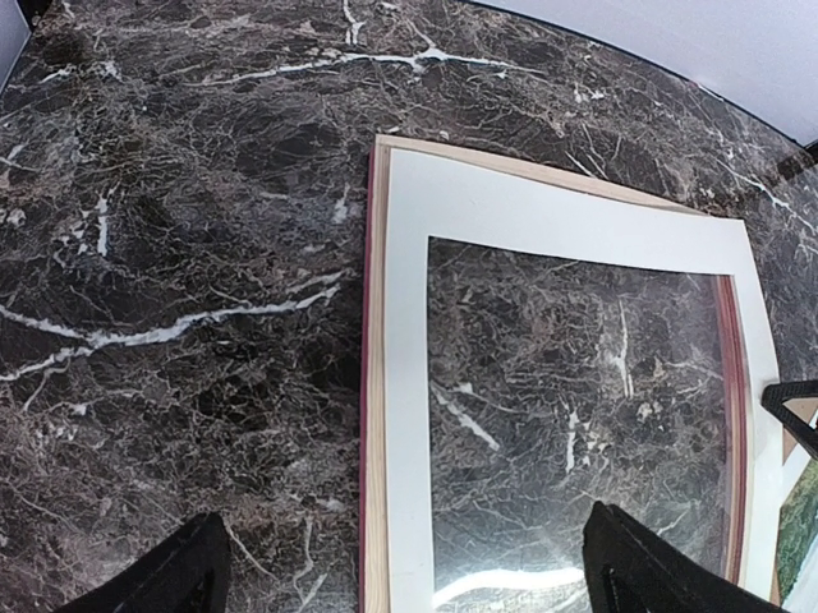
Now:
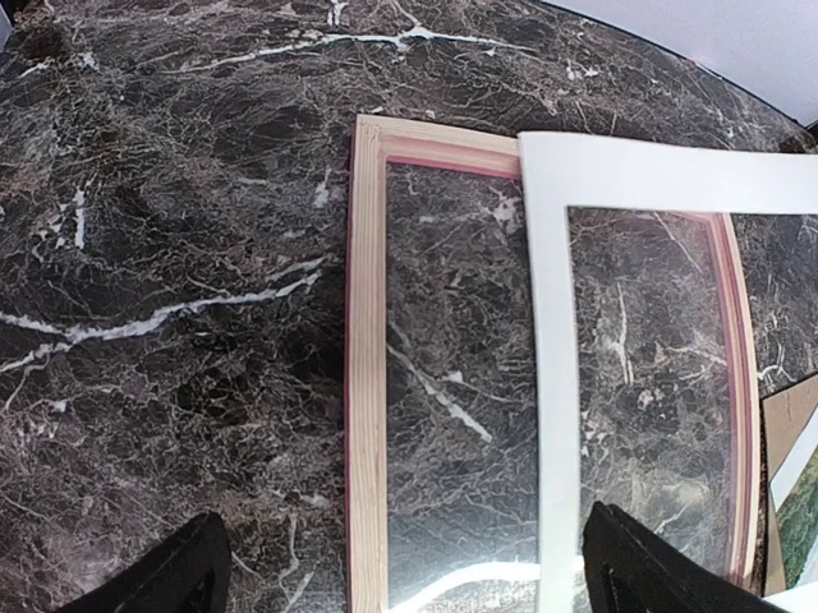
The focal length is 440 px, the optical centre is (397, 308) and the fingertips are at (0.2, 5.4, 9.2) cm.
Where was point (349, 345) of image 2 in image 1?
[367, 356]
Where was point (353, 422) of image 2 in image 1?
[370, 429]
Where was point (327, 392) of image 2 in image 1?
[344, 401]
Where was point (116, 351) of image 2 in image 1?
[138, 357]
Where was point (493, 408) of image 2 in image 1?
[501, 418]
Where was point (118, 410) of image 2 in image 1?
[139, 414]
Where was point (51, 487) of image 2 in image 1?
[69, 488]
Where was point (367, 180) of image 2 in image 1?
[385, 198]
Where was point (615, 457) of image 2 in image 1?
[615, 467]
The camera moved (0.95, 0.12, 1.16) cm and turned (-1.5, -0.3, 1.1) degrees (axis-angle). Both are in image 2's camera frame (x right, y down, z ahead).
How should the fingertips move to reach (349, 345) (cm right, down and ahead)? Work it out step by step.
Same point in image 1: (367, 356)
Lens distortion: small
Corrected for the turn = (367, 356) rotated by (1.5, 0.3, -1.1) degrees = (370, 345)
Shift in x = 370 - 349 = 21 px
Pixels from centre = 370 - 397 = -27 px
Depth = (focal length · move right - pixels from centre · move ahead) / shift = (440 · 0.95 - (-27) · 1.16) / 21 = (418 - (-31.32)) / 21 = 449.32 / 21 = 21.4 cm
Right of the camera = (x - centre x) · depth / focal length = (349 - 397) · 21.4 / 440 = -2.3 cm
Down from the camera = (y - centre y) · depth / focal length = (345 - 308) · 21.4 / 440 = 1.8 cm
From the fingertips = (right, down, depth) - fingertips = (-2.3, 1.8, 21.4) - (0.2, 5.4, 9.2) = (-2.5, -3.6, 12.2) cm
If I closed now, would that point be between the fingertips? no
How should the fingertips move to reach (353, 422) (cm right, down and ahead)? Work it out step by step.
Same point in image 1: (370, 429)
Lens distortion: small
Corrected for the turn = (370, 429) rotated by (1.5, 0.3, -1.1) degrees = (375, 417)
Shift in x = 375 - 353 = 22 px
Pixels from centre = 375 - 397 = -22 px
Depth = (focal length · move right - pixels from centre · move ahead) / shift = (440 · 0.95 - (-22) · 1.16) / 22 = (418 - (-25.52)) / 22 = 443.52 / 22 = 20.2 cm
Right of the camera ≈ -2.1 cm
Down from the camera ≈ 5.4 cm
From the fingertips = (right, down, depth) - fingertips = (-2.1, 5.4, 20.2) - (0.2, 5.4, 9.2) = (-2.3, 0.0, 11.0) cm
If I closed now, would that point be between the fingertips? no
